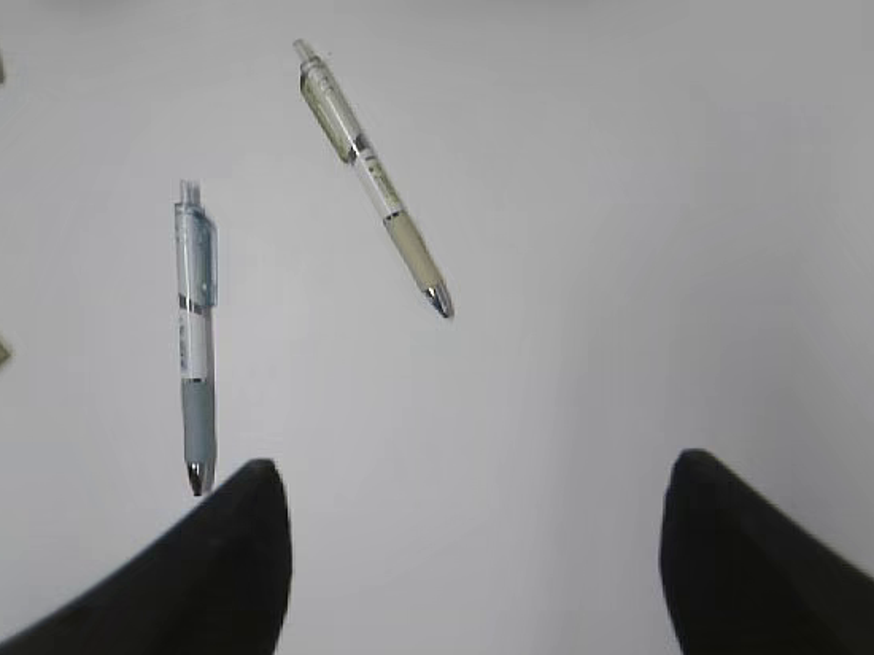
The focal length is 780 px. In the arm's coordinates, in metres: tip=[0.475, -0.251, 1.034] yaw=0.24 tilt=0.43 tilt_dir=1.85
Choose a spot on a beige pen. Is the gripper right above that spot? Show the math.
Beige pen: pixel (318, 86)
Spot straight below the gripper: (482, 408)
Offset right in the picture ≈ -0.074 m
Offset up in the picture ≈ 0.150 m
Picture right, in the arm's axes = (cos(yaw), sin(yaw)) = (cos(0.24), sin(0.24)) = (0.971, 0.238)
Picture up, in the arm's axes = (-sin(yaw), cos(yaw)) = (-0.238, 0.971)
Move = offset right × picture right + offset up × picture up = -0.074 × (0.971, 0.238) + 0.150 × (-0.238, 0.971) = (-0.108, 0.128) m
Goal = tip + move = (0.475, -0.251) + (-0.108, 0.128) = (0.367, -0.123) m
Distance to move = √((-0.108)² + 0.128²) = 0.167 m
Lined up (within 0.02 m)? 0.167 ≥ 0.02, so no
